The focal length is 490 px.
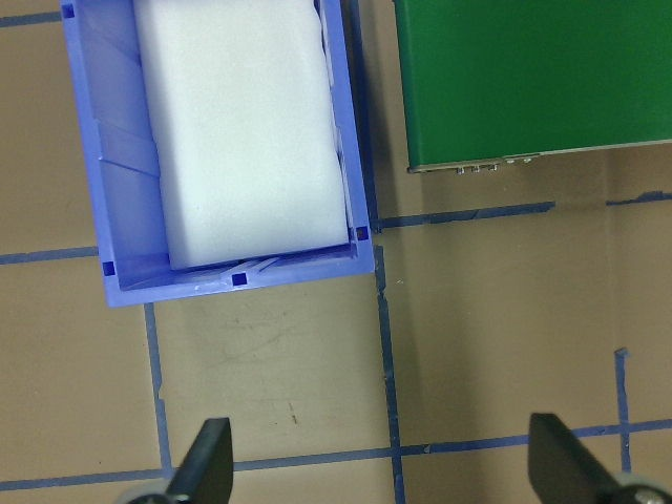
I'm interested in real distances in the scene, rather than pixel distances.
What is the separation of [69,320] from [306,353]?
0.812 ft

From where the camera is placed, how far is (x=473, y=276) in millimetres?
495

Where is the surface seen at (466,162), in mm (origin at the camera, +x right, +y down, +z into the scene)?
(110, -78, 422)

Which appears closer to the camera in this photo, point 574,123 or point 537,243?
point 574,123

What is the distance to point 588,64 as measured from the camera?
0.416 metres

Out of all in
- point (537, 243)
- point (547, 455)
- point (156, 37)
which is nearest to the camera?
point (547, 455)

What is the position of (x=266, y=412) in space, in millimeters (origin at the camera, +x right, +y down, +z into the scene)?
(-77, 166, 505)

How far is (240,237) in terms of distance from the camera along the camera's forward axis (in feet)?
1.532

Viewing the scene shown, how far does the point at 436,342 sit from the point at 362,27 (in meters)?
0.326

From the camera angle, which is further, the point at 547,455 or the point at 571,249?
the point at 571,249

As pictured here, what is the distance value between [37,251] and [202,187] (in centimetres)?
19.5

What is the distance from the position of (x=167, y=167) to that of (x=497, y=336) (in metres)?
0.367

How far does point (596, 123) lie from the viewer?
418mm

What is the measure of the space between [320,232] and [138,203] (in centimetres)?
16.4

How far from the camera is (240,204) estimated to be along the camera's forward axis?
1.525 feet

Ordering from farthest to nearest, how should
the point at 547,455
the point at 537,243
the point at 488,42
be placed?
the point at 537,243 → the point at 488,42 → the point at 547,455

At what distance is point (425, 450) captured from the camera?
50.5cm

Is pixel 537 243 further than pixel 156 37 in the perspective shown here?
Yes

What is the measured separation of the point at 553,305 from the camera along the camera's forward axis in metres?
0.495

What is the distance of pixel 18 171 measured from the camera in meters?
0.497

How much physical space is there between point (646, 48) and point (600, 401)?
0.339 m

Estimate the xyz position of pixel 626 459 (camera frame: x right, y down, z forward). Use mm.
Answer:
(297, 215, 502)

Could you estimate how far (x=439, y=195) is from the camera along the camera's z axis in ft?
1.612
